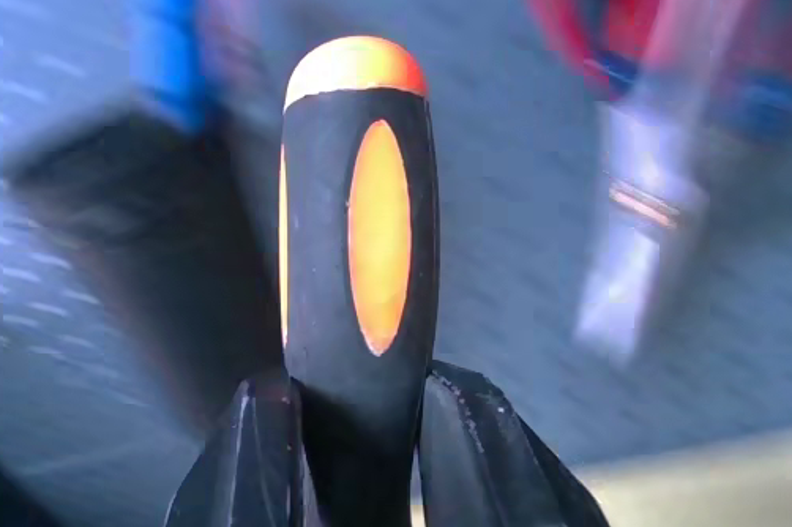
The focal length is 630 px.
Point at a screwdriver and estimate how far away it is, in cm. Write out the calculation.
Position in the image: (357, 267)
Endpoints: (286, 364), (428, 364)
Size in the image = 428 − 286 = 142 px
Physical size ≈ 2.1 cm
Depth = focal length × physical size ÷ size in the image = 630 × 2.1 ÷ 142 = 9.3 cm
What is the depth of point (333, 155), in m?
0.087
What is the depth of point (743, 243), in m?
0.242
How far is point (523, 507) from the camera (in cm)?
6.8
